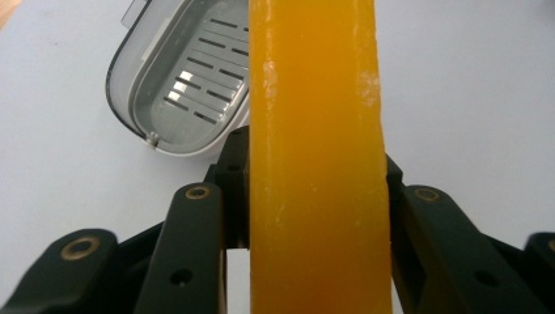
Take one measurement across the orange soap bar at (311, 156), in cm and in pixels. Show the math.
Real size ~ 3.5 cm
Edge pixels: (250, 157), (383, 156)
Size in the image = sqrt((383 - 250)**2 + (157 - 156)**2) = 133 px
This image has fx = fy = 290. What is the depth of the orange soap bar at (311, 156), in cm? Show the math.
Depth = focal length * real size / size in the image = 290 * 3.5 / 133 = 7.6 cm
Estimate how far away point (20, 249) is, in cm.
22.0
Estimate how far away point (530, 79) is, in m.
0.207
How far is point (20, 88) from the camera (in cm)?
24.2
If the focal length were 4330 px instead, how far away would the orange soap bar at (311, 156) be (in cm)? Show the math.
Depth = focal length * real size / size in the image = 4330 * 3.5 / 133 = 113.9 cm
